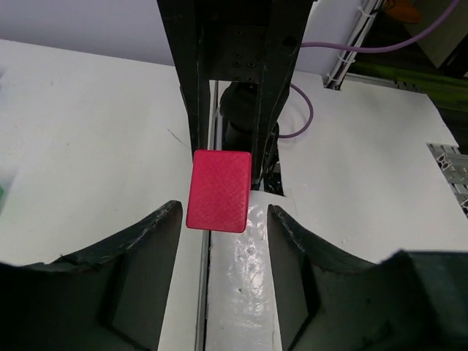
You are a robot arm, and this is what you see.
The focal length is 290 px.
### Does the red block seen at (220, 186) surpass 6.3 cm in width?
No.

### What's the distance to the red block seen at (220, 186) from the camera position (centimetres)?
Somewhere near 15.1 cm.

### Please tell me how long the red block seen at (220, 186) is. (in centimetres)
Approximately 4.3 cm.

